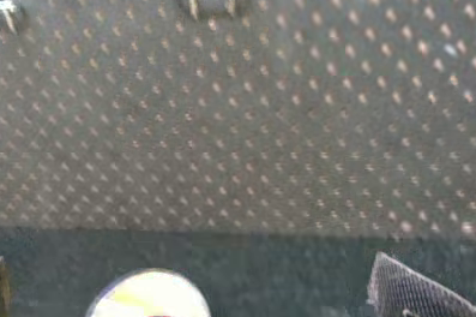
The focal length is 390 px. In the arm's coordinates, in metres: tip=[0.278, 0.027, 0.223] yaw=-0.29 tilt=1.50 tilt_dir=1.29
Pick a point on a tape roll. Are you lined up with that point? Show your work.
Tape roll: at (146, 312)
Where the gripper would land if lowered straight down: below the image
Offset right in the image ≈ -0.059 m
Offset up in the image ≈ 0.125 m
Image right, in the arm's axes = (cos(yaw), sin(yaw)) = (cos(-0.29), sin(-0.29)) = (0.958, -0.286)
Image up, in the arm's axes = (-sin(yaw), cos(yaw)) = (0.286, 0.958)
Move = offset right * image right + offset up * image up = -0.059 * (0.958, -0.286) + 0.125 * (0.286, 0.958) = (-0.021, 0.137) m
New position = tip + move = (0.278, 0.027) + (-0.021, 0.137) = (0.257, 0.164) m
Distance to move = sqrt((-0.021)^2 + 0.137^2) = 0.139 m
Lined up (within 0.02 m)? 0.139 >= 0.02, so no
